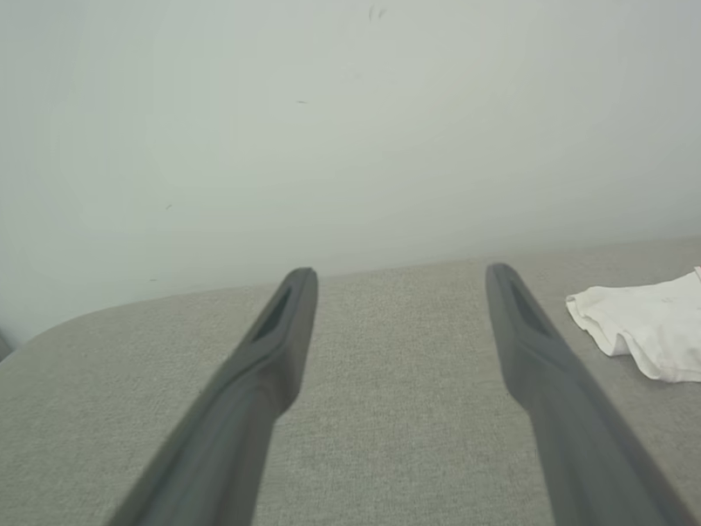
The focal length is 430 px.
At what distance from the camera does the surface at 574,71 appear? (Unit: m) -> about 0.496 m
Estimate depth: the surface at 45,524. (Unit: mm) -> about 256 mm
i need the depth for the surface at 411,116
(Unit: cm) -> about 54.0 cm
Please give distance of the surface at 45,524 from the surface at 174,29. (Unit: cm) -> about 49.3 cm
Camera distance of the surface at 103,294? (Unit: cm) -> about 70.3 cm
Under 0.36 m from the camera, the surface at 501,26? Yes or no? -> no
